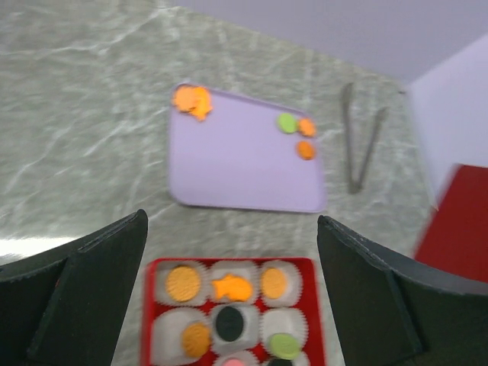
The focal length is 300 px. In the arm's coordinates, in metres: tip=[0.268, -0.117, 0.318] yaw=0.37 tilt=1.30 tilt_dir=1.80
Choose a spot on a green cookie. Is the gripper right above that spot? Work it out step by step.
Green cookie: at (285, 347)
Going straight down, the gripper lands at: (134, 272)
Error right in the image ≈ 0.223 m
Error up in the image ≈ -0.095 m
Image right, in the arm's axes = (cos(yaw), sin(yaw)) = (cos(0.37), sin(0.37)) = (0.932, 0.362)
Image up, in the arm's axes = (-sin(yaw), cos(yaw)) = (-0.362, 0.932)
Move = error right · image right + error up · image up = 0.223 · (0.932, 0.362) + (-0.095) · (-0.362, 0.932) = (0.242, -0.008) m
Target = tip + move = (0.268, -0.117) + (0.242, -0.008) = (0.510, -0.125) m
Length of the move = √(0.242² + (-0.008)²) = 0.242 m
Lined up (within 0.02 m)? 0.242 ≥ 0.02, so no
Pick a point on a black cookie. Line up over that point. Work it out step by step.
Black cookie: at (229, 320)
Going straight down, the gripper lands at: (134, 272)
Error right in the image ≈ 0.138 m
Error up in the image ≈ -0.059 m
Image right, in the arm's axes = (cos(yaw), sin(yaw)) = (cos(0.37), sin(0.37)) = (0.932, 0.362)
Image up, in the arm's axes = (-sin(yaw), cos(yaw)) = (-0.362, 0.932)
Move = error right · image right + error up · image up = 0.138 · (0.932, 0.362) + (-0.059) · (-0.362, 0.932) = (0.150, -0.005) m
Target = tip + move = (0.268, -0.117) + (0.150, -0.005) = (0.418, -0.122) m
Length of the move = √(0.150² + (-0.005)²) = 0.150 m
Lined up before the move (within 0.02 m)? 0.150 ≥ 0.02, so no
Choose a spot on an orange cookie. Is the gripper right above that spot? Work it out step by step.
Orange cookie: at (184, 281)
Going straight down, the gripper lands at: (134, 272)
Error right in the image ≈ 0.065 m
Error up in the image ≈ -0.009 m
Image right, in the arm's axes = (cos(yaw), sin(yaw)) = (cos(0.37), sin(0.37)) = (0.932, 0.362)
Image up, in the arm's axes = (-sin(yaw), cos(yaw)) = (-0.362, 0.932)
Move = error right · image right + error up · image up = 0.065 · (0.932, 0.362) + (-0.009) · (-0.362, 0.932) = (0.064, 0.015) m
Target = tip + move = (0.268, -0.117) + (0.064, 0.015) = (0.332, -0.102) m
Length of the move = √(0.064² + 0.015²) = 0.066 m
Lined up (within 0.02 m)? 0.066 ≥ 0.02, so no
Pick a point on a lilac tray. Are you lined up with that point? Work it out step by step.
Lilac tray: at (232, 160)
Going straight down, the gripper lands at: (134, 272)
Error right in the image ≈ 0.137 m
Error up in the image ≈ 0.199 m
Image right, in the arm's axes = (cos(yaw), sin(yaw)) = (cos(0.37), sin(0.37)) = (0.932, 0.362)
Image up, in the arm's axes = (-sin(yaw), cos(yaw)) = (-0.362, 0.932)
Move = error right · image right + error up · image up = 0.137 · (0.932, 0.362) + 0.199 · (-0.362, 0.932) = (0.056, 0.235) m
Target = tip + move = (0.268, -0.117) + (0.056, 0.235) = (0.324, 0.118) m
Length of the move = √(0.056² + 0.235²) = 0.242 m
Lined up (within 0.02 m)? 0.242 ≥ 0.02, so no
